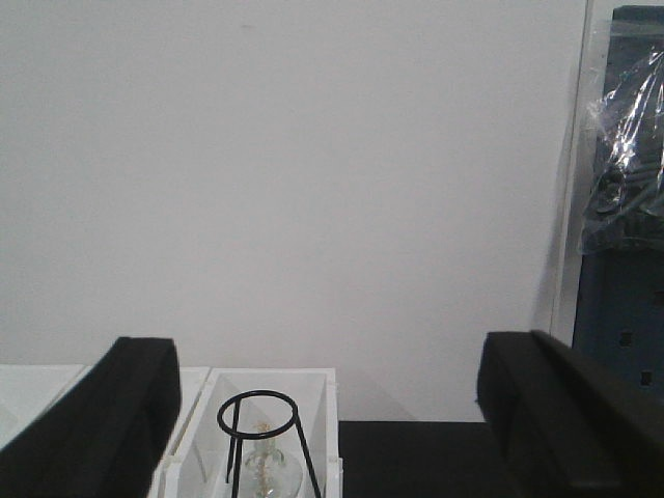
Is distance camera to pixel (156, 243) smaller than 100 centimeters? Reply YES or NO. YES.
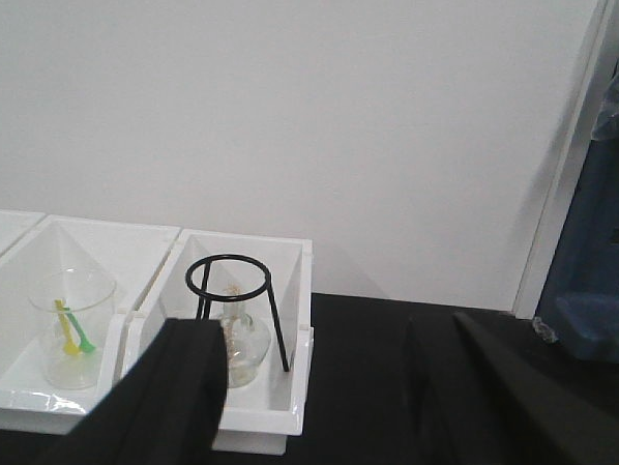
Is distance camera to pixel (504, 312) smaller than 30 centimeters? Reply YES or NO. NO.
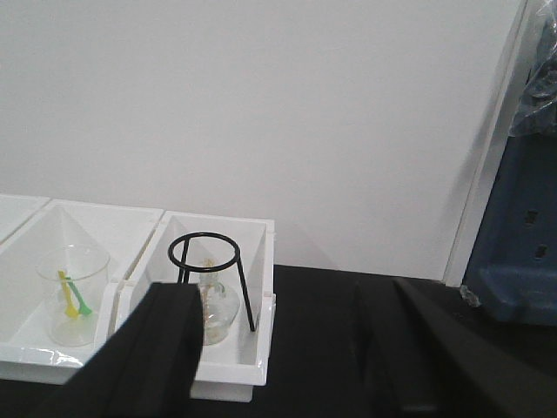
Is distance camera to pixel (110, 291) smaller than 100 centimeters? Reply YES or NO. YES.
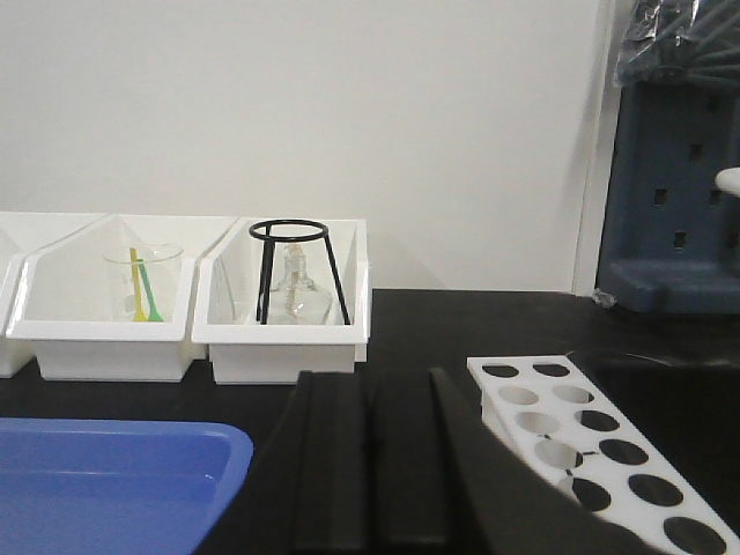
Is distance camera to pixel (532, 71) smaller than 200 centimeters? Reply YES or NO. YES.
